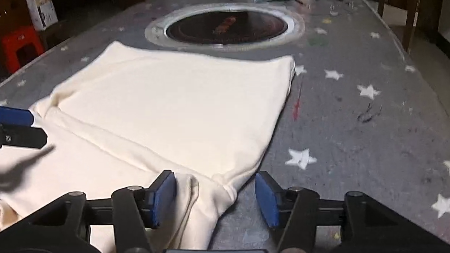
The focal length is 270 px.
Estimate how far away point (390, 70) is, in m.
0.320
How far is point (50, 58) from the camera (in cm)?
45.1
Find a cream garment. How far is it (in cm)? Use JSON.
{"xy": [139, 113], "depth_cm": 26.2}
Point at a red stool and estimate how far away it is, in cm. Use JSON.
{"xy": [22, 46], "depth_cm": 157.2}
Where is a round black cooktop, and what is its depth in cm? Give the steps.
Location: (241, 27)
Edges: (166, 29), (287, 26)
Span in the image = √((287 - 166)² + (29 - 26)²) = 121 px
Real span ≈ 23.6 cm
Depth = focal length · real span / span in the image = 270 · 23.6 / 121 = 52.7 cm
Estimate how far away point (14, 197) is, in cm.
16.3
